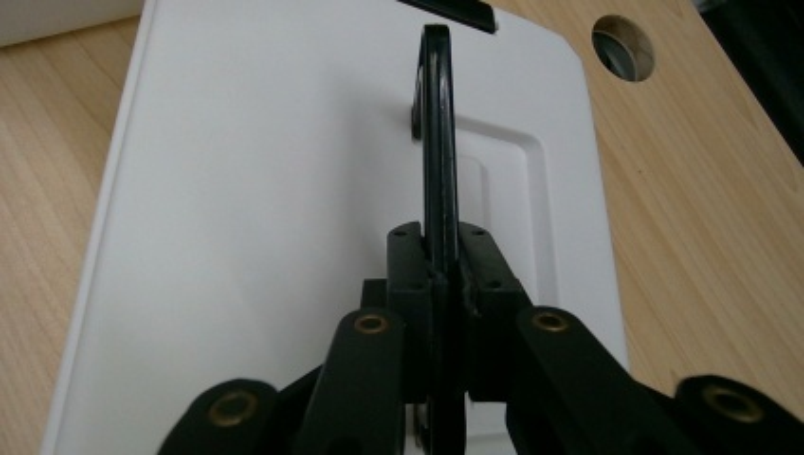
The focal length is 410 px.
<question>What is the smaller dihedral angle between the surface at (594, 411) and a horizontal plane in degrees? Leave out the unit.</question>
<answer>58</answer>
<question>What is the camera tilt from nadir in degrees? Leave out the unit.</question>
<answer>20</answer>
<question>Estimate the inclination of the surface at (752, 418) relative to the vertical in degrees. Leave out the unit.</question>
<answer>28</answer>
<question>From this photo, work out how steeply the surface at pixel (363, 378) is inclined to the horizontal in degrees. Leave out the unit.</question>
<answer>59</answer>
